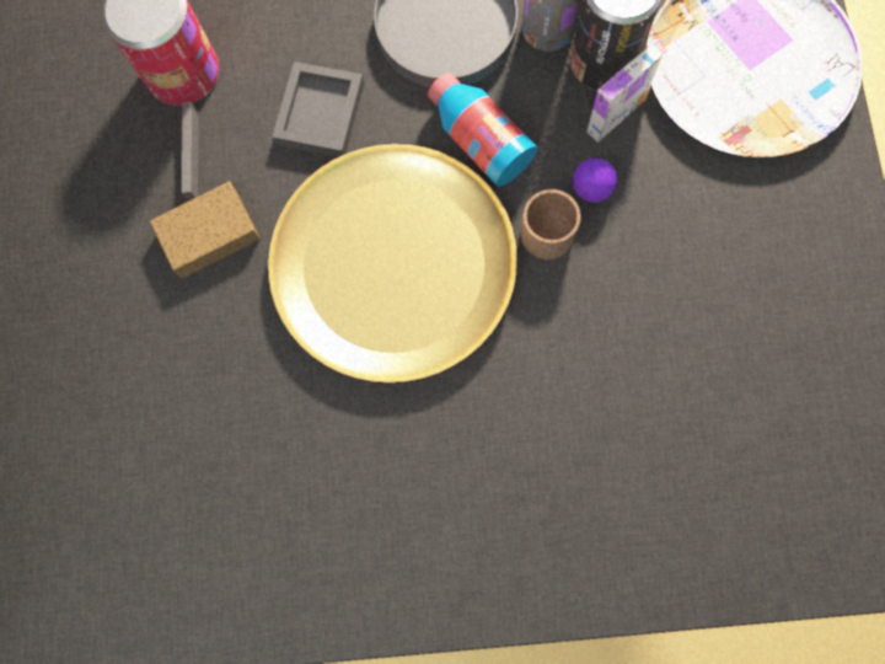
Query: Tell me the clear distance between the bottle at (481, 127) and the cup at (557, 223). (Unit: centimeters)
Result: 3.8
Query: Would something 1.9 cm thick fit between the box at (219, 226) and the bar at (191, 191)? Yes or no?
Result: No
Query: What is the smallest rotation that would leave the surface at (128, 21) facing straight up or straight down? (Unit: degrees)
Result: 0
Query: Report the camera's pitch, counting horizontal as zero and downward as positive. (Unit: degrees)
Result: 77
